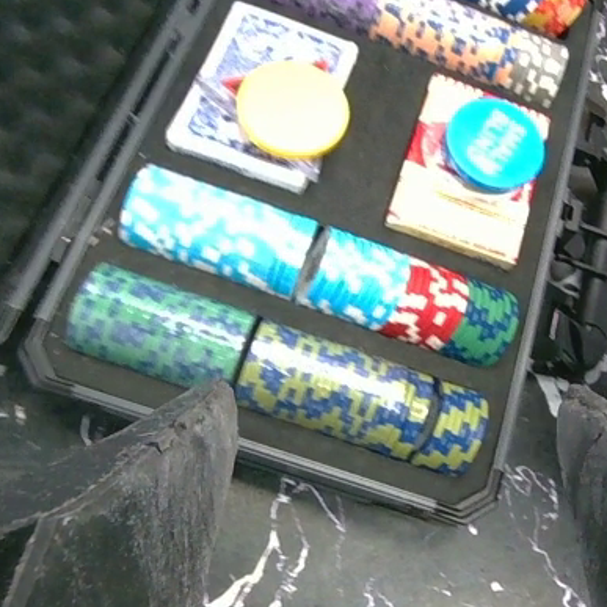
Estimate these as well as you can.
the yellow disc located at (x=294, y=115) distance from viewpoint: 30.7cm
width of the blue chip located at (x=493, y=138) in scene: 4.8cm
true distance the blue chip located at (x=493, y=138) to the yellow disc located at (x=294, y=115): 9.5cm
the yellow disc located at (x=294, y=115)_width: 5.0cm
